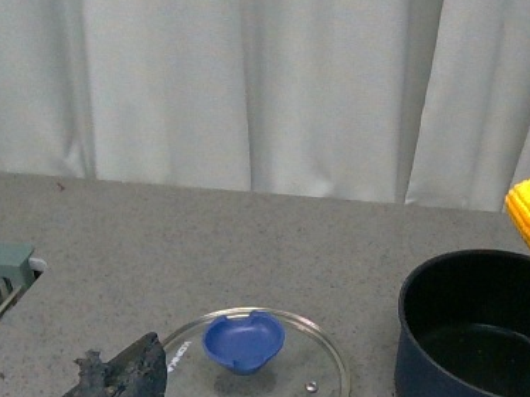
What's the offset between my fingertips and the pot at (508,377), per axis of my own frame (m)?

You'd move 0.128 metres to the right, 0.264 metres down and 0.280 metres forward.

